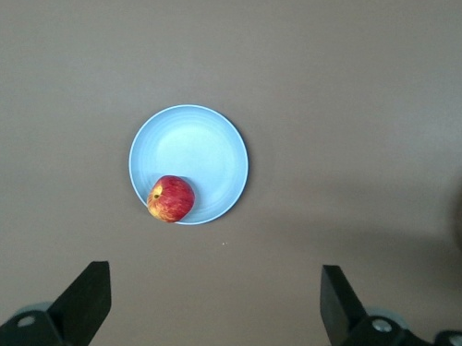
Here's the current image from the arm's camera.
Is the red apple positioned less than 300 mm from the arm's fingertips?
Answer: no
